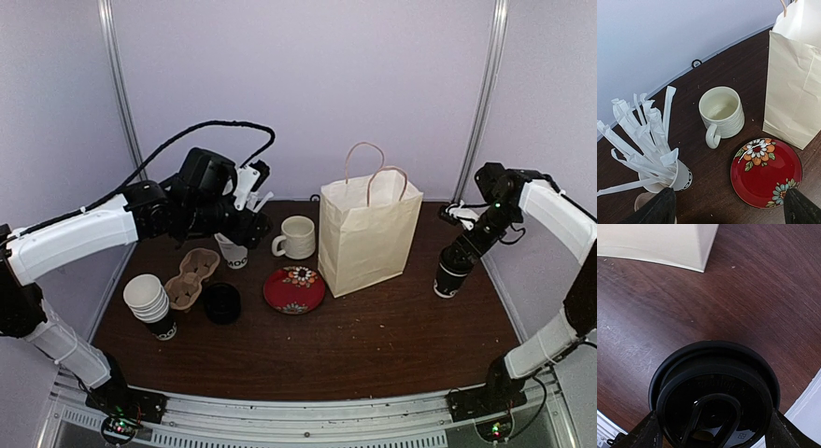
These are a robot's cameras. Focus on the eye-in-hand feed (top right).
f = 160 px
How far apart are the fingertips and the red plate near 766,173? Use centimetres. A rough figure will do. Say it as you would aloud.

Twenty-five centimetres.

